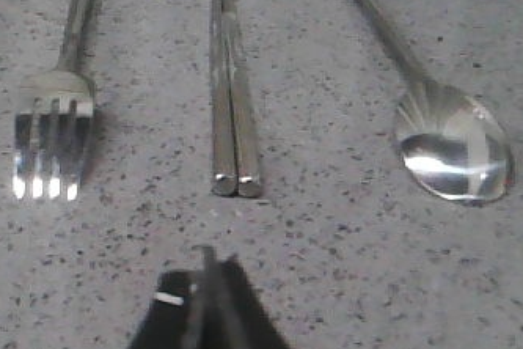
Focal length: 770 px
Operator question: is the spoon at [429, 98] to the gripper's left in this view? Return a boolean. -> False
Operator question: is the fork at [62, 95] to the gripper's left in this view? Return a boolean. -> True
Tell me the sideways offset of the chopsticks at [230, 77] relative to the end effector. Reply in plain English. -> Lining my fingers up with the chopsticks at [230, 77] takes a sideways move of 1.0 centimetres to the right.
How much more must the gripper move forward for its fingers to be level with the chopsticks at [230, 77]? Reply in plain English. -> Depth-wise, along the approach, the chopsticks at [230, 77] lie in front of the fingers by 16.6 centimetres.
